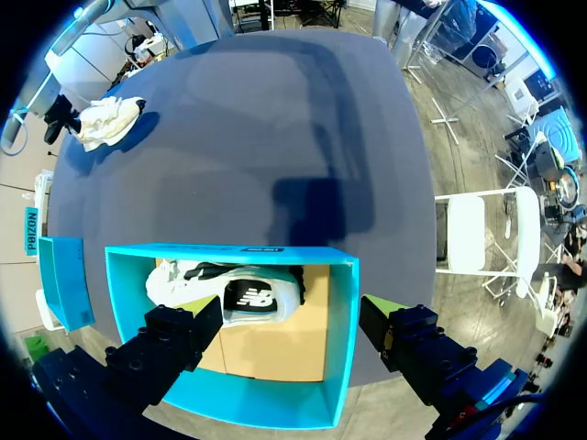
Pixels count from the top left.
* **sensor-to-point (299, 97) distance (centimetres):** 35
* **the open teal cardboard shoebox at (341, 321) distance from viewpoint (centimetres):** 23
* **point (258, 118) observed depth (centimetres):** 35
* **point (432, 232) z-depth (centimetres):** 33
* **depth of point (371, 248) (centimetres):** 33
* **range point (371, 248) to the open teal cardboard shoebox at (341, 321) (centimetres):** 15
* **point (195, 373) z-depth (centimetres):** 30
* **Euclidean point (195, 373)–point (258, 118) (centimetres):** 57
